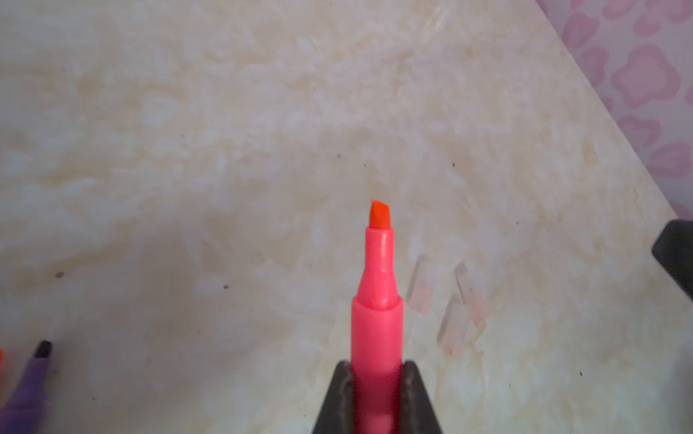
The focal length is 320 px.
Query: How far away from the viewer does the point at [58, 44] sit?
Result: 22.8 centimetres, roughly.
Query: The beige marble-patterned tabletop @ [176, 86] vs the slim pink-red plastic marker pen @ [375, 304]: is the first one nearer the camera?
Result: No.
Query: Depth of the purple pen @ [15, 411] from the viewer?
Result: The camera is 15.9 centimetres from the purple pen @ [15, 411].
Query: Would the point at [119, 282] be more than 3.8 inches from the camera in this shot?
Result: Yes.
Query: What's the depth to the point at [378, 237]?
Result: Close to 8.8 centimetres.
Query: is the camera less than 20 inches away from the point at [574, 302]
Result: Yes.
